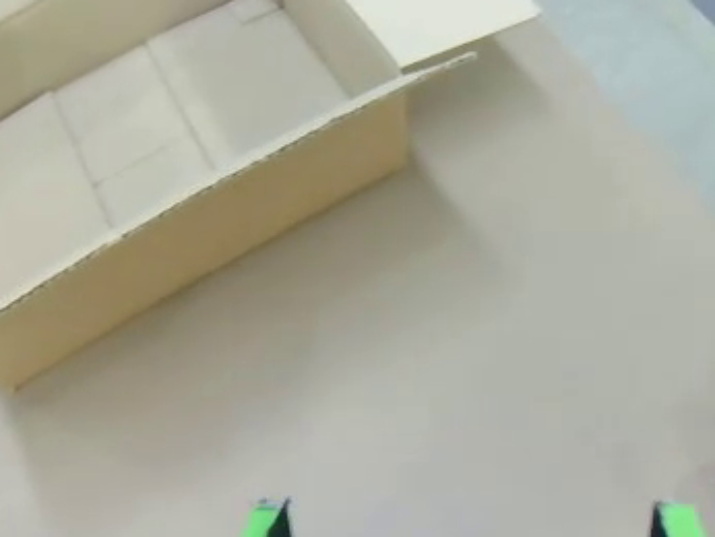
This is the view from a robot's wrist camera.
- measured depth of the surface at (19,412): 0.509 m
- measured depth of the surface at (178,69): 0.637 m
- measured depth of the surface at (89,436): 0.497 m
- measured depth of the surface at (13,261): 0.561 m
- measured depth of the surface at (647,275): 0.523 m
- measured depth of the surface at (403,172): 0.576 m
